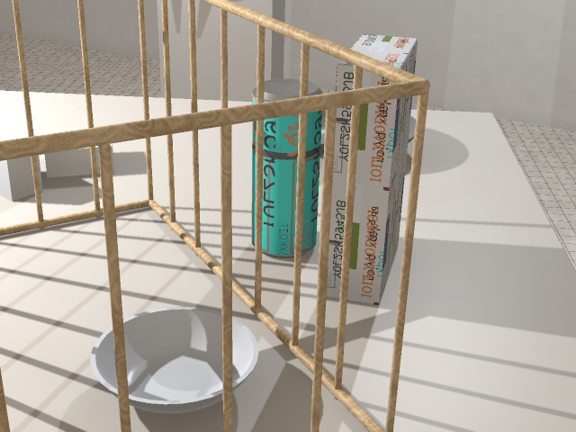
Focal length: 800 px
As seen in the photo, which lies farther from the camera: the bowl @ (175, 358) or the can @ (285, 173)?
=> The can
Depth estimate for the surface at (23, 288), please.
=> 58.9 centimetres
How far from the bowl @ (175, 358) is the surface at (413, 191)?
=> 21.2 centimetres
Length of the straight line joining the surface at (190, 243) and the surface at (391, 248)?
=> 16.1 centimetres
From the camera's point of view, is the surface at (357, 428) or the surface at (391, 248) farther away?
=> The surface at (391, 248)
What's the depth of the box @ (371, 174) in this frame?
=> 53.9 centimetres
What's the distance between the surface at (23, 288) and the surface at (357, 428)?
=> 27.5 centimetres
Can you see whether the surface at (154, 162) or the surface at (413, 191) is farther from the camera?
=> The surface at (154, 162)
